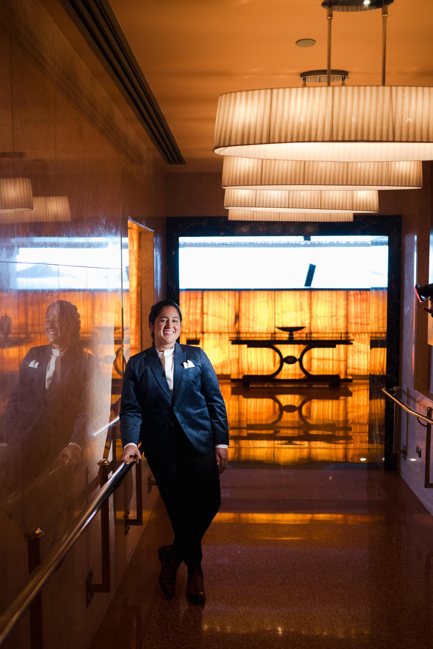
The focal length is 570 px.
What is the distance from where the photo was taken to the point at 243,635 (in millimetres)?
3096

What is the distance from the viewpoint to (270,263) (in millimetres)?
11781

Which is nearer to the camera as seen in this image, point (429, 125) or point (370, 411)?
point (429, 125)

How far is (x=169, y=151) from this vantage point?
5492mm

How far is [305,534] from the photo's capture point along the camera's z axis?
14.6 feet

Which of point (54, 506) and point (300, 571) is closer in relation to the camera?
point (54, 506)

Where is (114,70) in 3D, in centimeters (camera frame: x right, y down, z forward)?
(-58, -144, 325)

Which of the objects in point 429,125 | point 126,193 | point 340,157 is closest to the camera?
point 429,125

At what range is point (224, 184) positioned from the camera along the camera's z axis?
2.80m

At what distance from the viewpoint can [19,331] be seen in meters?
2.20

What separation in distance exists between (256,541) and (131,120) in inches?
133

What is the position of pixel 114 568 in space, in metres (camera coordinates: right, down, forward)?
(-0.65, 1.55, 3.64)

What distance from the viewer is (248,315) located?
38.5 ft

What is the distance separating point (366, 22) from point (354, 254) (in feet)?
30.7

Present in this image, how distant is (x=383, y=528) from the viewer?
4.58m

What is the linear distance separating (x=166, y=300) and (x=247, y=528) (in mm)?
2180

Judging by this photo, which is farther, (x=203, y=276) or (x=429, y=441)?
(x=203, y=276)

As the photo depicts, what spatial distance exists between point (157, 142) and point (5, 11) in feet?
10.0

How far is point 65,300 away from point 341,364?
968 cm

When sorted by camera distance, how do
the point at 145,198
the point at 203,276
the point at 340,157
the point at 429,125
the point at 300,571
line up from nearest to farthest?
the point at 429,125
the point at 340,157
the point at 300,571
the point at 145,198
the point at 203,276

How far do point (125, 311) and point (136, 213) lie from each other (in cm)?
95

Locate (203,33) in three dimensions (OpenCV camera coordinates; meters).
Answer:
(-0.07, -1.46, 2.86)

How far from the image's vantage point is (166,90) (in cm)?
376
